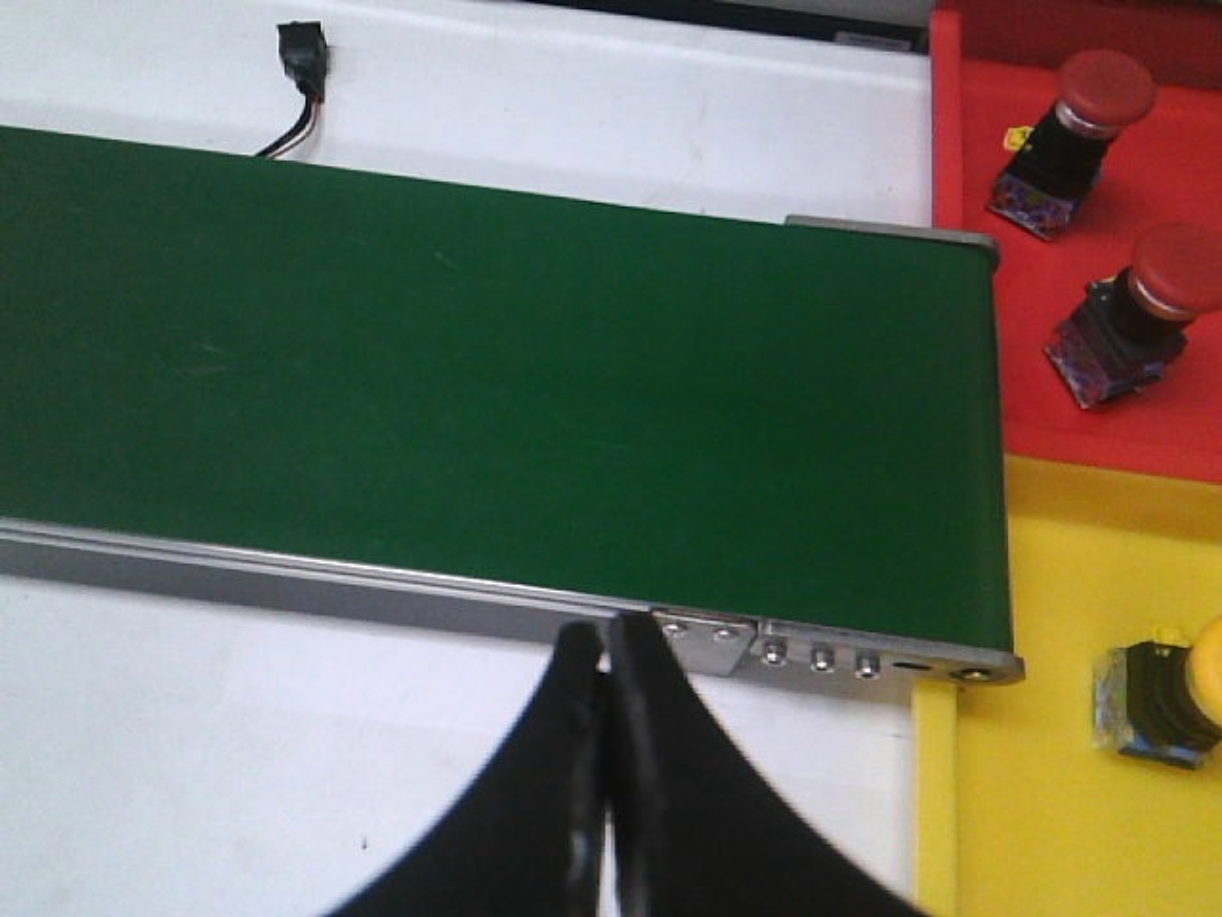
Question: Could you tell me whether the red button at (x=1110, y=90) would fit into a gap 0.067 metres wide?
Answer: yes

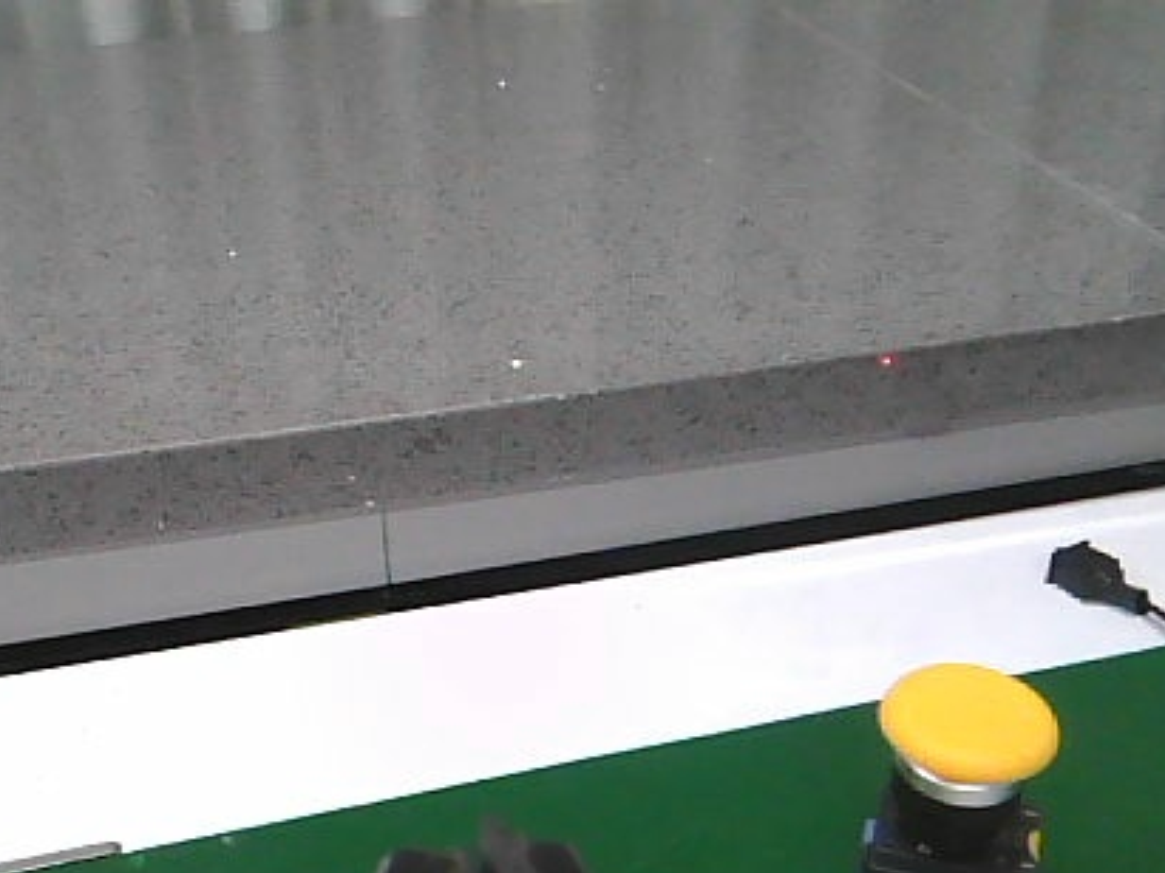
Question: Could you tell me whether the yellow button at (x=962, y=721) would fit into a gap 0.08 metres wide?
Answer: yes

